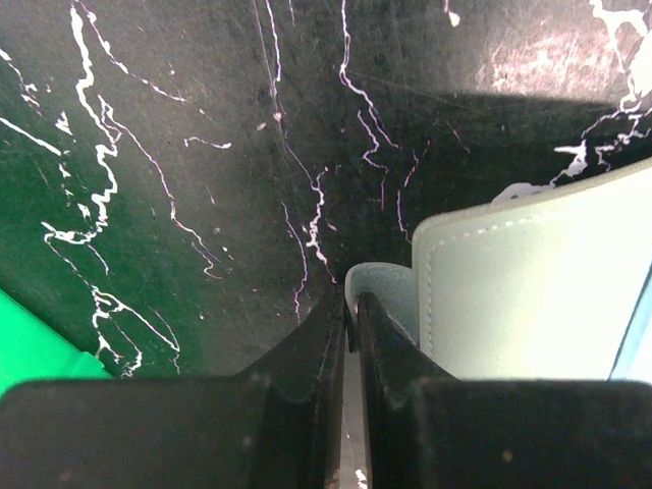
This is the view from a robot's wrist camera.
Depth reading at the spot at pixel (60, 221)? 150 mm
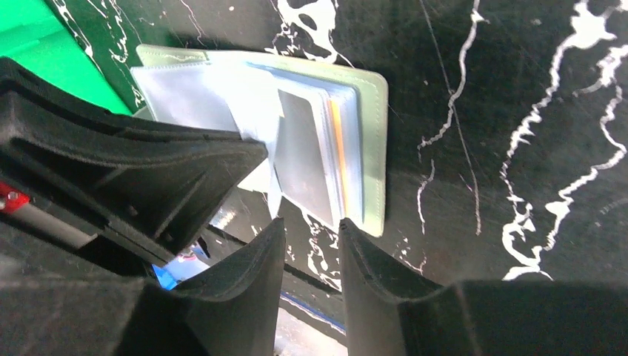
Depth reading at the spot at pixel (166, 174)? 153 mm
